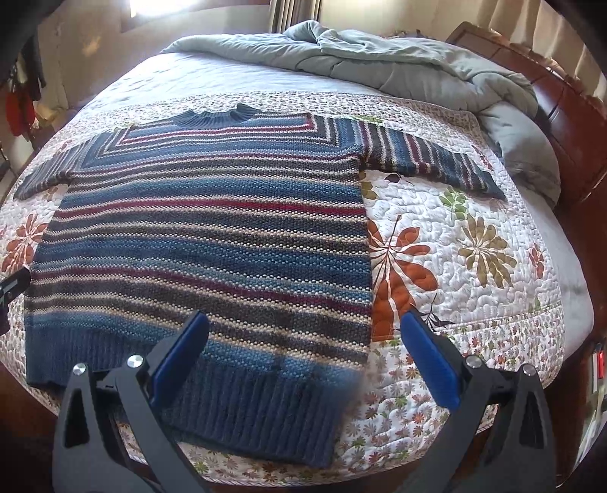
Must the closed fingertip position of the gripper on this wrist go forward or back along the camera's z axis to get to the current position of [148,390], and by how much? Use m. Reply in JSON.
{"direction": "back", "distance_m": 0.074}

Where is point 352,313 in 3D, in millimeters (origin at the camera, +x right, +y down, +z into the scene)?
(46, 62, 216)

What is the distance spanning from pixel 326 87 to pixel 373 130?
0.347 meters

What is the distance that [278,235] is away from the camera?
25.2 cm

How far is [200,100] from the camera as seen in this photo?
1.667 ft

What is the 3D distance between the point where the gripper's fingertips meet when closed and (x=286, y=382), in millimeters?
96

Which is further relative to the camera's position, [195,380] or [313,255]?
[313,255]

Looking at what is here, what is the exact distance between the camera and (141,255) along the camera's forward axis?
0.716 ft

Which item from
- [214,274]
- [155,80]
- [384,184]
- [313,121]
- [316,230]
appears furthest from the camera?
[155,80]

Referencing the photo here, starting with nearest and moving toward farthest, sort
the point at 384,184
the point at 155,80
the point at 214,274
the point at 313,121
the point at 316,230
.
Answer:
1. the point at 214,274
2. the point at 316,230
3. the point at 384,184
4. the point at 313,121
5. the point at 155,80

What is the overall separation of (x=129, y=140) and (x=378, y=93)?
0.725 meters

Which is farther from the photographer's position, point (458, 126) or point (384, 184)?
point (458, 126)

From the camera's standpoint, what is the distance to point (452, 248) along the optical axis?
0.279 meters

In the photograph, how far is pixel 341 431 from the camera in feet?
0.537

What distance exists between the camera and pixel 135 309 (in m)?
0.187

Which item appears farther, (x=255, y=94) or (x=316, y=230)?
(x=255, y=94)

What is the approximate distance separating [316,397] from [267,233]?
174 mm

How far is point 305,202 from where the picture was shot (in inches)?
10.99

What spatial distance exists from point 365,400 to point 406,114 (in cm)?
64.7

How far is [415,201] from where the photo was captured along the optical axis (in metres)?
0.320

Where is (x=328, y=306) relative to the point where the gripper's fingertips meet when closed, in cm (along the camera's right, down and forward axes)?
(2.1, 1.8, 8.8)

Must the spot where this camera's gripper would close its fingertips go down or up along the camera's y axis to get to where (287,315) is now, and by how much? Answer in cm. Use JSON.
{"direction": "down", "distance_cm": 2.5}

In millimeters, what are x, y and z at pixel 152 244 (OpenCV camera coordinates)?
(-176, -5, 228)

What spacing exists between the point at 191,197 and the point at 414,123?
0.551 m

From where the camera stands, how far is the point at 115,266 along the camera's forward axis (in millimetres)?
205

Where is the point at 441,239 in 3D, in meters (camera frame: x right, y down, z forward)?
(0.190, -0.014, 0.285)

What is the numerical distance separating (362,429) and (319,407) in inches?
2.08
